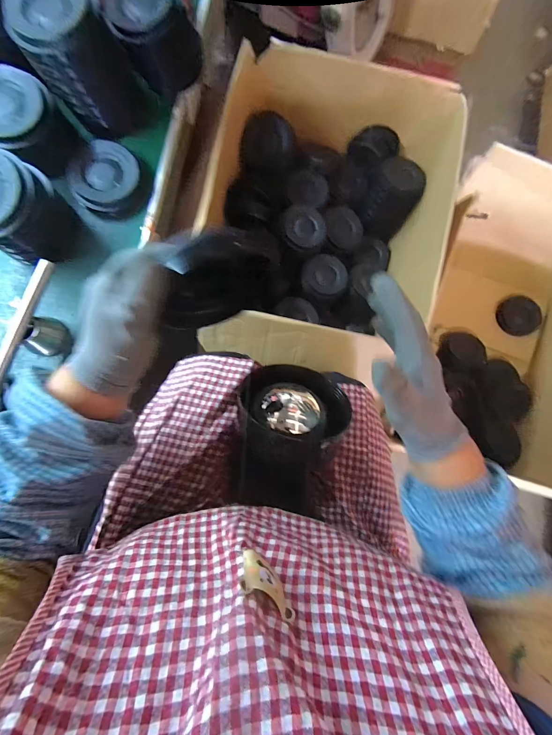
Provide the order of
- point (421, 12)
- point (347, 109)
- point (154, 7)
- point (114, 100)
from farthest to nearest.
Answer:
point (421, 12)
point (347, 109)
point (114, 100)
point (154, 7)

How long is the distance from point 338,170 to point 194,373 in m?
0.79

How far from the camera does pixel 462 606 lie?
0.24 meters

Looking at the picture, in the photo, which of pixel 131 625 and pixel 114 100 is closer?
pixel 131 625

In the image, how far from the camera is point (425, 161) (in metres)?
0.78

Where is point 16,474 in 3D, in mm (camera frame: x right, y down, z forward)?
(-204, 84, 244)

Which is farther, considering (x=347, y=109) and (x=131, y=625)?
(x=347, y=109)

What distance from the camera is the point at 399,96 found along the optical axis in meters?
0.73

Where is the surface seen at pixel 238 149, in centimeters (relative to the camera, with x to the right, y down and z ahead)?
(-9.0, -52.2, 74.2)

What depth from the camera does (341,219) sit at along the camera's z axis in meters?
0.82

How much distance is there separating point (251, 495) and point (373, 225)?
2.773ft

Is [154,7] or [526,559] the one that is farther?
[154,7]

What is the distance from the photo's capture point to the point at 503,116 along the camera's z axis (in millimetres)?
1496

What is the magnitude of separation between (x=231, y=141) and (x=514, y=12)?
1740 millimetres

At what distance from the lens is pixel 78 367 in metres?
0.25

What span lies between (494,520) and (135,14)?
81.5 cm

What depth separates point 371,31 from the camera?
106.2 cm

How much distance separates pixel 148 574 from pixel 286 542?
0.11 metres

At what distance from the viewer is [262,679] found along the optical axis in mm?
159

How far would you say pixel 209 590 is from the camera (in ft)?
0.72

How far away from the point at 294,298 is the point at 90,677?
2.424 ft

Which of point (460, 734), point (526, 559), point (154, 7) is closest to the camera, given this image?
point (460, 734)

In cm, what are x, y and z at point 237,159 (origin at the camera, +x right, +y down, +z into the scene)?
(-9.4, -50.7, 75.4)
